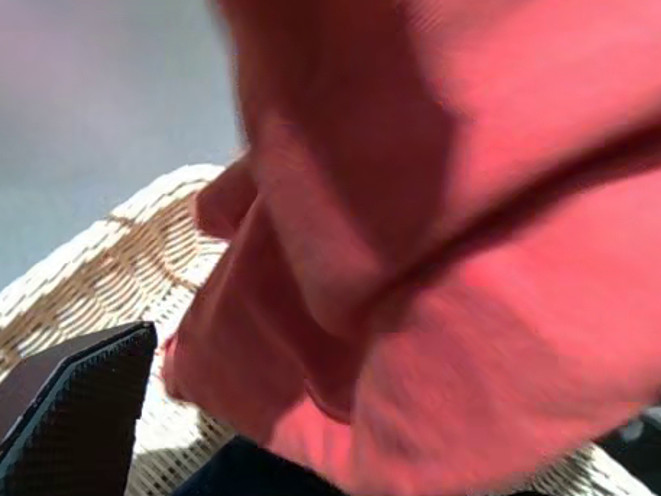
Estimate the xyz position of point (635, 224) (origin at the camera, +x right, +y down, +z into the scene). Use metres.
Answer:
(0.038, -0.003, 0.069)

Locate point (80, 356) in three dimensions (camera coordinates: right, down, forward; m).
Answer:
(-0.038, 0.016, 0.086)

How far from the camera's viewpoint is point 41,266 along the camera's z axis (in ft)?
1.016

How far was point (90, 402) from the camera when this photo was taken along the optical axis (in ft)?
0.276

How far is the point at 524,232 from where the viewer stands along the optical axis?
0.243ft

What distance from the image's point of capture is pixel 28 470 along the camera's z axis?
0.068 metres

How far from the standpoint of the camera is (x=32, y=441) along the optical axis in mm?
69

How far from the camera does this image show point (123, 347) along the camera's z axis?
0.096 metres

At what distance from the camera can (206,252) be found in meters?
0.375

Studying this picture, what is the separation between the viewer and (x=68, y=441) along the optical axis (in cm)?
7.7

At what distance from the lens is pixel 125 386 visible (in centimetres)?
9.5

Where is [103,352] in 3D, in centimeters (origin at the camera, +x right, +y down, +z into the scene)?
(-3.6, 1.7, 9.0)
